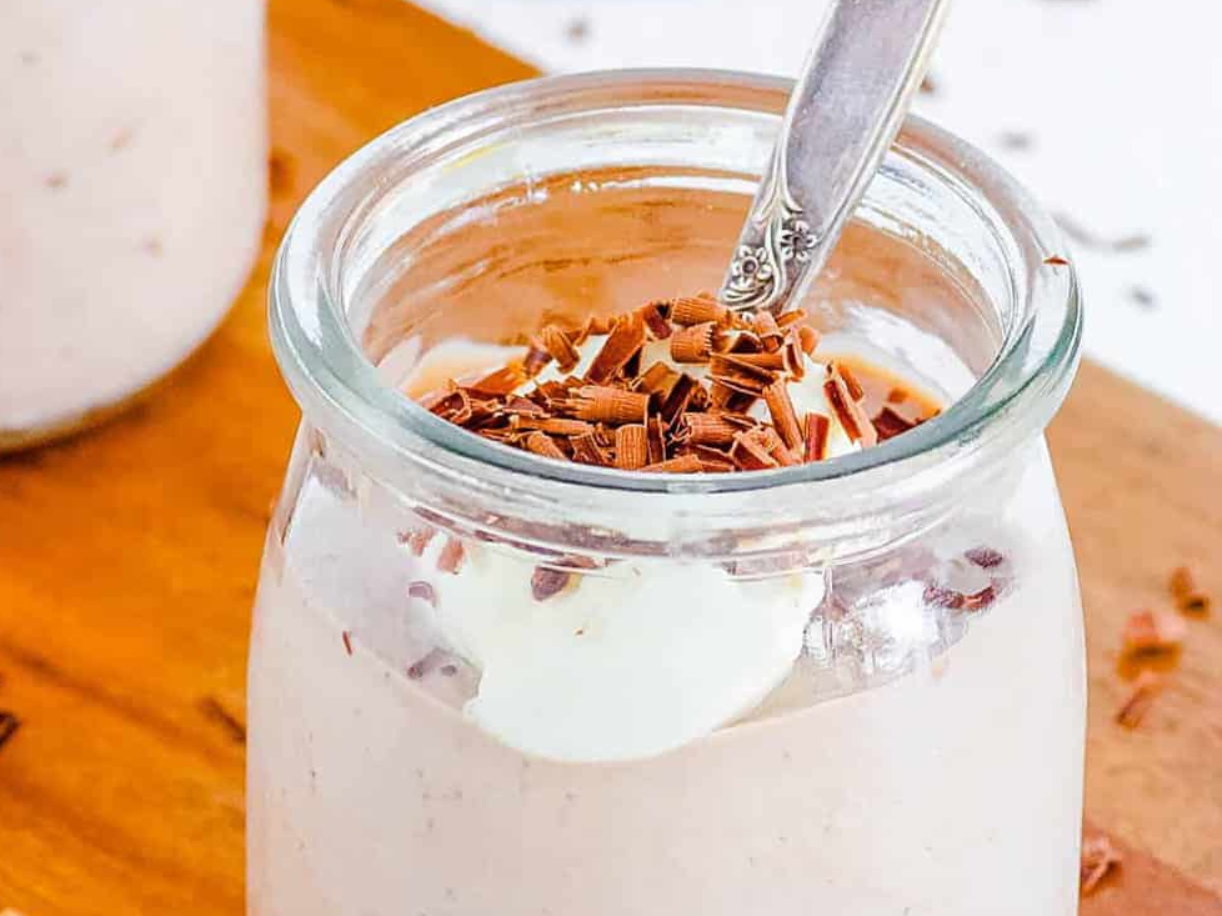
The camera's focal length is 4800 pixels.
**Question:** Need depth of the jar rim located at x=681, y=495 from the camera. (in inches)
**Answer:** From the lens, the jar rim located at x=681, y=495 is about 15.2 inches away.

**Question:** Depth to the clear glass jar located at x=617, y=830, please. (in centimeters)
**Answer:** From where the picture was taken, the clear glass jar located at x=617, y=830 is about 39.6 centimeters away.

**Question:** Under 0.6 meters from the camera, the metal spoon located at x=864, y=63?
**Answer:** Yes.

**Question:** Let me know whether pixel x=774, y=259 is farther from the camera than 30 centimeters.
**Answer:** Yes.

